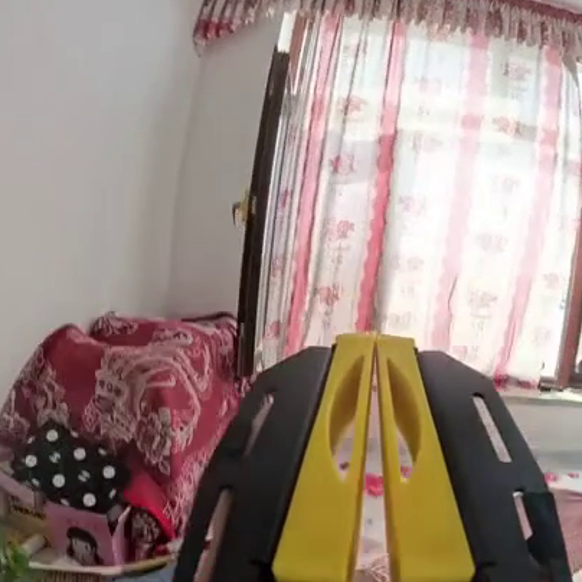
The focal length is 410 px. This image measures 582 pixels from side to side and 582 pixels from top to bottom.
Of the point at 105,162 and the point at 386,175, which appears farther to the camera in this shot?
the point at 386,175

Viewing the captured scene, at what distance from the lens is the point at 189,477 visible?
127.6cm

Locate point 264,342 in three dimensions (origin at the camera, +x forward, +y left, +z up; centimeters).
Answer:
(207.0, 14.0, -25.5)

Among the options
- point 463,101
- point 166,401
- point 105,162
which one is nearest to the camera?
point 166,401

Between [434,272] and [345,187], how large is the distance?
0.625 meters

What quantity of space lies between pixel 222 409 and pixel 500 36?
2425 millimetres

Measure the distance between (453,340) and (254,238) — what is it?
112.4cm

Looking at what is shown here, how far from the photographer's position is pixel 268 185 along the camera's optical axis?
1.679m

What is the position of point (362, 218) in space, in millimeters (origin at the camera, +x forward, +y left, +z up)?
(1997, -348, 369)

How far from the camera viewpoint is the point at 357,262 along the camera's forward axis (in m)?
2.008

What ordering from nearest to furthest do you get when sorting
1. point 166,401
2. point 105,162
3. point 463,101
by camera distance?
point 166,401 < point 105,162 < point 463,101

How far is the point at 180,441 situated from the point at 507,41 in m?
2.522

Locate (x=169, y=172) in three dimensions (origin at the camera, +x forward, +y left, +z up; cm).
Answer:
(208.7, 65.2, 62.2)

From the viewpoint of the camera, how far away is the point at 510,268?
1889 millimetres

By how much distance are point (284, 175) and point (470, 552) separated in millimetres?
2085

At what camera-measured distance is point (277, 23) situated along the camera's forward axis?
2034 millimetres

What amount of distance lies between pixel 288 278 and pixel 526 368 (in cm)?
136.7

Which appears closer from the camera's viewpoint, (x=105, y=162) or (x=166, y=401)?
(x=166, y=401)

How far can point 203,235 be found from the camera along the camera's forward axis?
2.132 meters

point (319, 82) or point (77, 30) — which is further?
point (319, 82)

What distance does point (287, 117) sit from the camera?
195.2 centimetres

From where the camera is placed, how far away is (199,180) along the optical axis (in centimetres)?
213.2

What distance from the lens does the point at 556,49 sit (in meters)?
1.784
